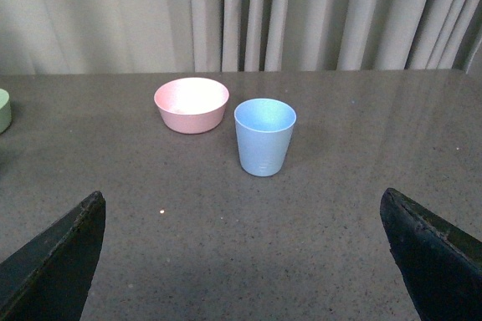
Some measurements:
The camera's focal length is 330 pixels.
how far is the cup at (265, 120) away from the gripper tips
A) 733 mm B) 362 mm
Answer: B)
